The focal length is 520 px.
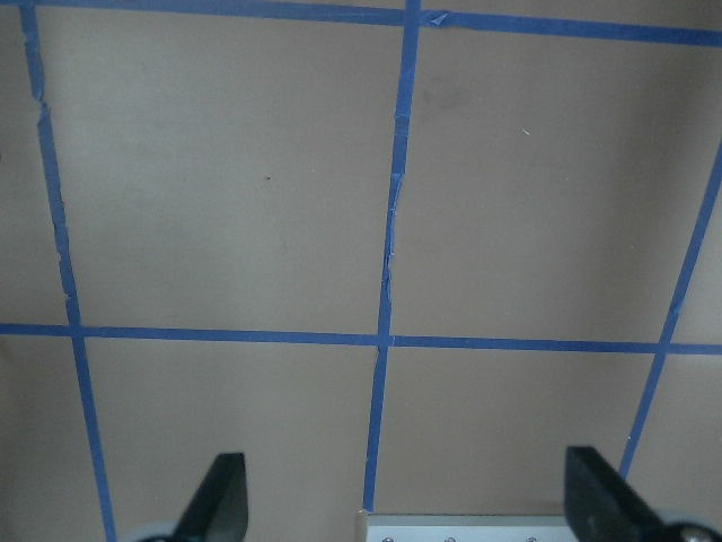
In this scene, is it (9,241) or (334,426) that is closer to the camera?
(9,241)

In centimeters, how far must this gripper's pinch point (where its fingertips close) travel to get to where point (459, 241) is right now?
25.7

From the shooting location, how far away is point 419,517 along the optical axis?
0.498m

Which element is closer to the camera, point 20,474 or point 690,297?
point 690,297

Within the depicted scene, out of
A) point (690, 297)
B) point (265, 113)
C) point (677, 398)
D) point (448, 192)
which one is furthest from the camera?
point (677, 398)

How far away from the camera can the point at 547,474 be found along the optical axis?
1.601ft

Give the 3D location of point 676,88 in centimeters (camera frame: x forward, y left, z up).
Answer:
(35.9, -21.6, 12.7)

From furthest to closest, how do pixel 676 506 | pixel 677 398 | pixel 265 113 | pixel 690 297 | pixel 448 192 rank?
pixel 676 506 → pixel 677 398 → pixel 690 297 → pixel 448 192 → pixel 265 113

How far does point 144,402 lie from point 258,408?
9.5 centimetres

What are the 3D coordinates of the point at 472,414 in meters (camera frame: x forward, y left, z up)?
(0.459, -0.096, -0.124)

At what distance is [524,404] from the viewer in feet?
1.497

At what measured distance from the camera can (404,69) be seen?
0.348m

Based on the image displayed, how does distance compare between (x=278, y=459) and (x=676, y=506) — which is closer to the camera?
(x=278, y=459)

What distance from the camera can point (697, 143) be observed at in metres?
0.374

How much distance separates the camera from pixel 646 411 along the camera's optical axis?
0.464m

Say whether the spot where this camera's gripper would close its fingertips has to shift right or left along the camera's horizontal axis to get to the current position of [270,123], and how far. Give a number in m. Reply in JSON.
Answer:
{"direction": "left", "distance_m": 0.075}

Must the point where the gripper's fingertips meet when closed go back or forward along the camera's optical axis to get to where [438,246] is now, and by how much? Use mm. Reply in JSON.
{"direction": "forward", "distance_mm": 236}

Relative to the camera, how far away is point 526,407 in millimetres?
458

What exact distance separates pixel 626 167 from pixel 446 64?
0.152m

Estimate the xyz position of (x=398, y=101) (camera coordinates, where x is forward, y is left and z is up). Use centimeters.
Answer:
(35.5, -2.5, 11.7)

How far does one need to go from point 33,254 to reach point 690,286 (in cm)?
50.8

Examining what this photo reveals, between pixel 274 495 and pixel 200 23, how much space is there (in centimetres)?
39.5

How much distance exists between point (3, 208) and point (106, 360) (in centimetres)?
13.7

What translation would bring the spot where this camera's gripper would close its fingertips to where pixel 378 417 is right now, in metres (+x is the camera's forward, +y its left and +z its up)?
(0.295, -0.002, -0.067)

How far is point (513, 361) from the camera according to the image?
0.439m

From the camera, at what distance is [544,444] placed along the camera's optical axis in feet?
1.554

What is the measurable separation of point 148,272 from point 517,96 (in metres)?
0.295
